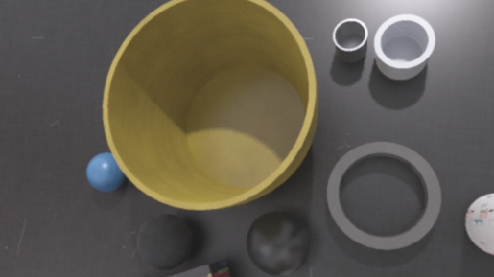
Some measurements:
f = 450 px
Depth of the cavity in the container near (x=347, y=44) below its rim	3.4 cm
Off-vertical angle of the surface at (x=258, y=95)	90°
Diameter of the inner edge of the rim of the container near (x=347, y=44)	2.8 cm
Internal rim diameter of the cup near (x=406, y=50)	4.0 cm
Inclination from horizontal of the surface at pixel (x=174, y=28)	85°
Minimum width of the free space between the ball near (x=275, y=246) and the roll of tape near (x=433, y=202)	2.7 cm
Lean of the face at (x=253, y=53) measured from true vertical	13°
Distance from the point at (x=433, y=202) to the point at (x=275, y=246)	14.2 cm
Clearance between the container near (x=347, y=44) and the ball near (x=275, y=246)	16.3 cm
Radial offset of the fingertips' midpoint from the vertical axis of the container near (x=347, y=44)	19.5 cm
